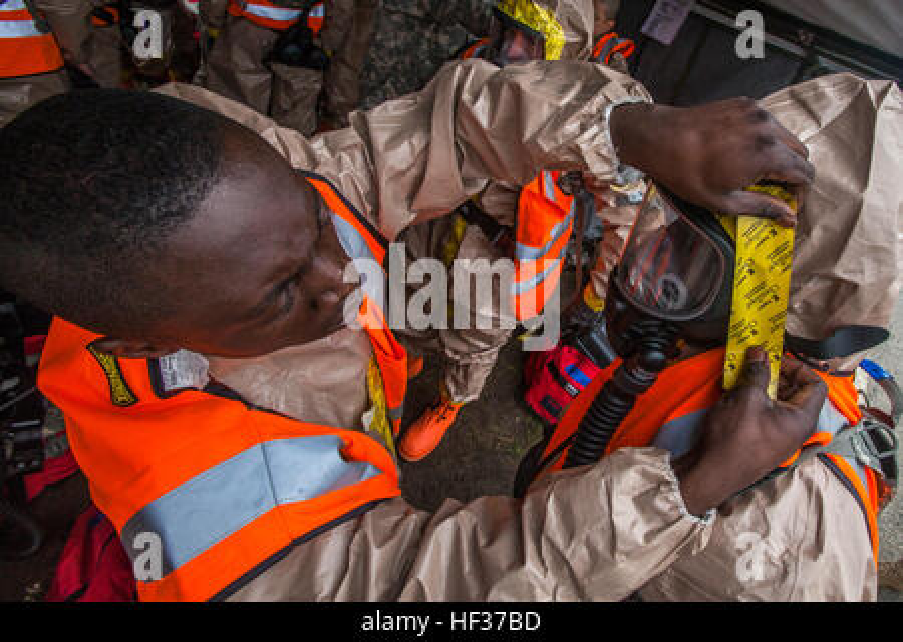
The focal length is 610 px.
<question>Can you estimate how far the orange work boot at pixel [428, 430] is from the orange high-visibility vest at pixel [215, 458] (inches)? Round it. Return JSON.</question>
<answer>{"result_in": 33}</answer>
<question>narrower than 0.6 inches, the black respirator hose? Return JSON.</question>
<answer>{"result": false}</answer>
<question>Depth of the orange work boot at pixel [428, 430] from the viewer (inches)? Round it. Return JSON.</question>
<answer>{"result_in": 57}</answer>
